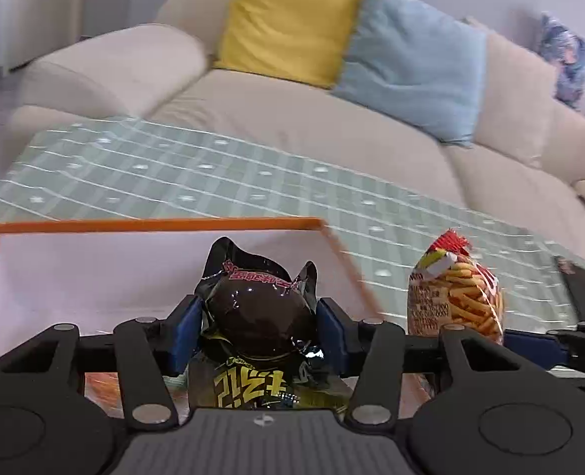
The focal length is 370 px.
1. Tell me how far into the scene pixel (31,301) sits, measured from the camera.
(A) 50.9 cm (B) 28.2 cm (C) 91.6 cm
B
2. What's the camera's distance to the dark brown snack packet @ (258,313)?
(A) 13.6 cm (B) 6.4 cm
A
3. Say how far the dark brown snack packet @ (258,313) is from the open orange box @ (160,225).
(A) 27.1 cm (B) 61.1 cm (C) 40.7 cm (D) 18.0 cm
D
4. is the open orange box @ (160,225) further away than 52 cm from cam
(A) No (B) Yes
A
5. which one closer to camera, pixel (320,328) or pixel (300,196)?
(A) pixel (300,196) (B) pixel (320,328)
B
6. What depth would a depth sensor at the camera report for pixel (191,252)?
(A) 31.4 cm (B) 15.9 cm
A
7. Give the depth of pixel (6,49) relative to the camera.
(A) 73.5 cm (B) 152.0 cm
B
